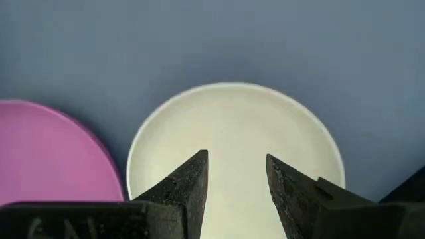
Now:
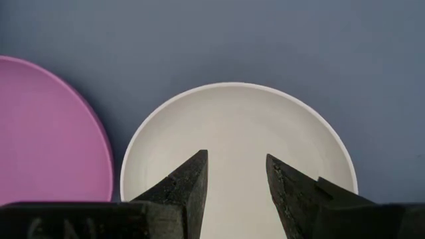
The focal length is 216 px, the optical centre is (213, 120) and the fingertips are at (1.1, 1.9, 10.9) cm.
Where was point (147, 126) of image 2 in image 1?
[145, 131]
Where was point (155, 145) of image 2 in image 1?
[153, 148]
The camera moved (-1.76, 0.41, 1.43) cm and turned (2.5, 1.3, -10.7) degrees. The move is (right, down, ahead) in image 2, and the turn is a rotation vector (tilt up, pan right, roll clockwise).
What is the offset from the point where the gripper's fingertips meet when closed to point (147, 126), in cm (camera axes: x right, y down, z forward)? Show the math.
Same point in image 1: (145, 131)
Lens distortion: small
Corrected for the turn = (145, 131) rotated by (-2.5, -1.3, 10.7) degrees = (138, 127)
Disparity in x = 138 - 147 = -9 px, too small to triangulate
Depth ≈ 18.2 cm
Right of the camera = (x - centre x) * depth / focal length = (147 - 213) * 18.2 / 216 = -5.6 cm
Down from the camera = (y - centre y) * depth / focal length = (126 - 120) * 18.2 / 216 = 0.5 cm
From the fingertips = (right, down, depth) - fingertips = (-5.6, 0.5, 18.2) - (1.1, 1.9, 10.9) = (-6.7, -1.4, 7.3) cm
Would the fingertips close on that exact spot? no
